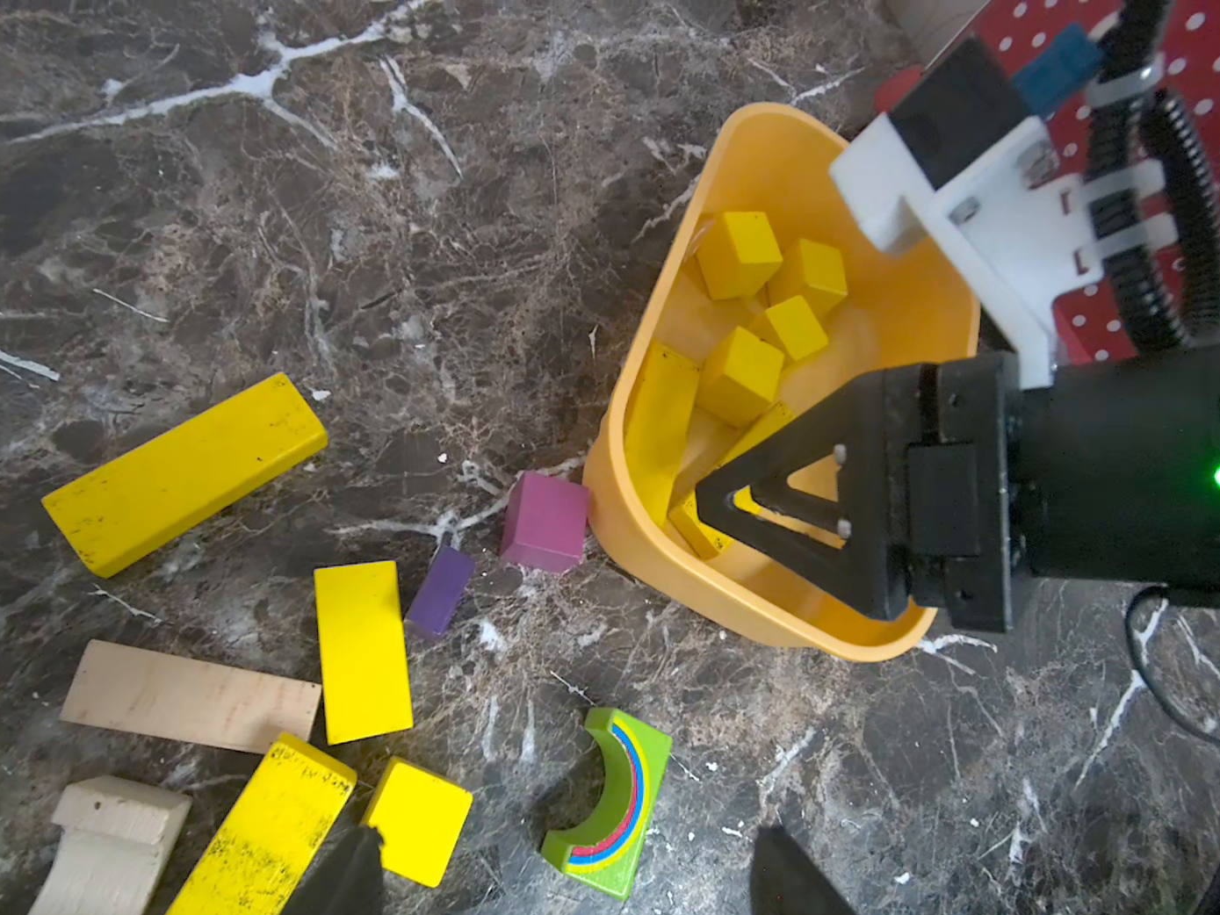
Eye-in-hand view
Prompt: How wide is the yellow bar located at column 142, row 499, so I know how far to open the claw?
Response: Around 3.3 centimeters across.

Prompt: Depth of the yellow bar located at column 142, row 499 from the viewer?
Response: The yellow bar located at column 142, row 499 sits about 20.9 centimeters away.

